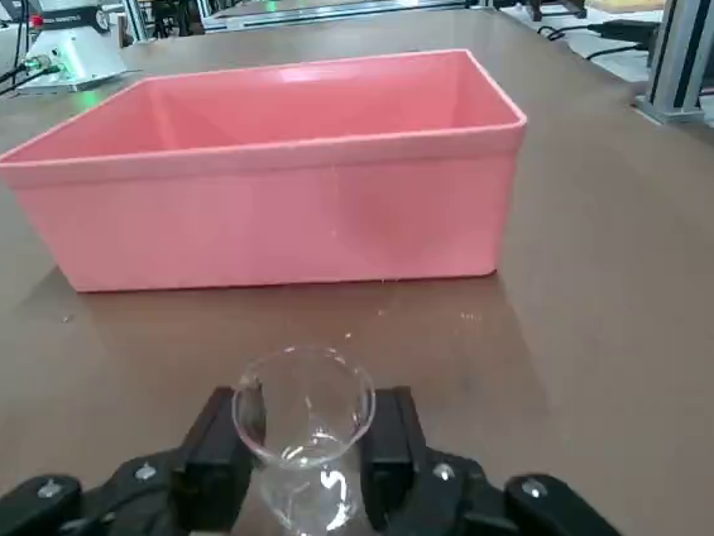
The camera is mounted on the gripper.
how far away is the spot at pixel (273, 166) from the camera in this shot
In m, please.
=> 0.275 meters
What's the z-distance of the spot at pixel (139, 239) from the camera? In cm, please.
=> 31.1 centimeters
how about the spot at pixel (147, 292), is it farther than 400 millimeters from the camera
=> no
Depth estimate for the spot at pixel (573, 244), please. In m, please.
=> 0.350 meters
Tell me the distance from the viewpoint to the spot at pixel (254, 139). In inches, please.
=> 19.9 inches
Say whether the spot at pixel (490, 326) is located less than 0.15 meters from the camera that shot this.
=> no
